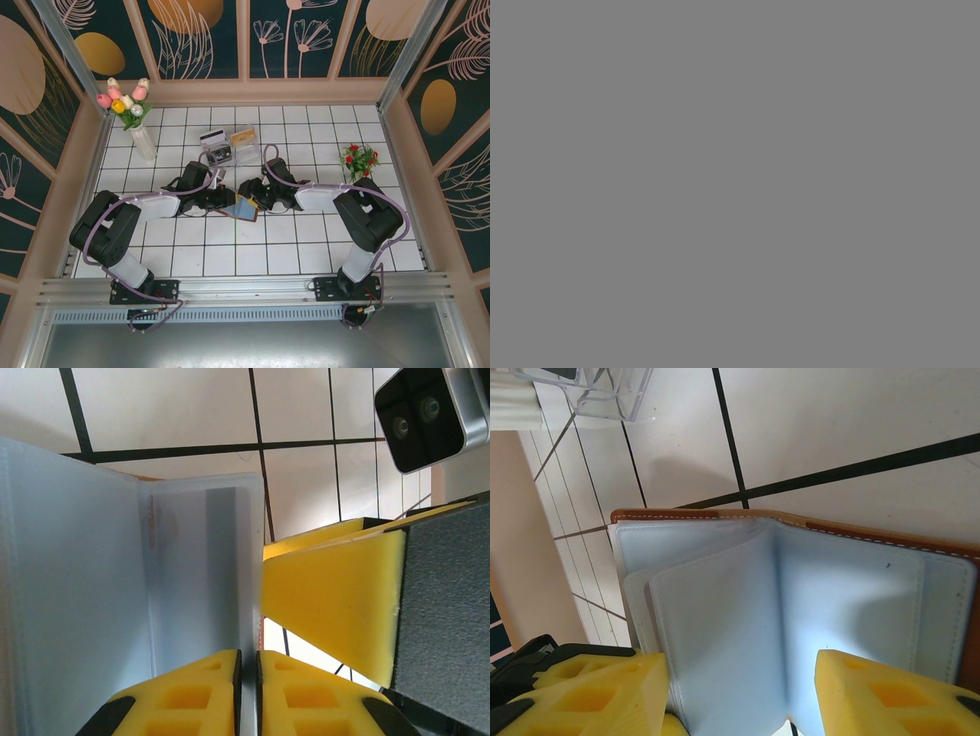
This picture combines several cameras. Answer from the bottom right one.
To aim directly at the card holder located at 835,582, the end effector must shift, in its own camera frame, up.
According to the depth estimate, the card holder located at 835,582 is 10.2 cm from the camera.
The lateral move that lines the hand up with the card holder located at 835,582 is 3.2 cm right.
